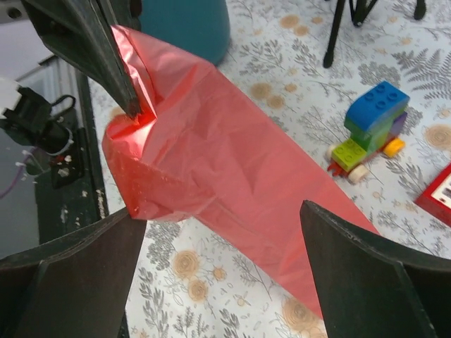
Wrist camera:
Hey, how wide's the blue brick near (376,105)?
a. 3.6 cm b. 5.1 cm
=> a
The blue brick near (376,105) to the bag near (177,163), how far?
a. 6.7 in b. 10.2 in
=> b
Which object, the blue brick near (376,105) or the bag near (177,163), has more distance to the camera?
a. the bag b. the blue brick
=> b
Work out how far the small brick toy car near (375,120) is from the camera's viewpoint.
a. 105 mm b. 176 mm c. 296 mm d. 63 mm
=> c
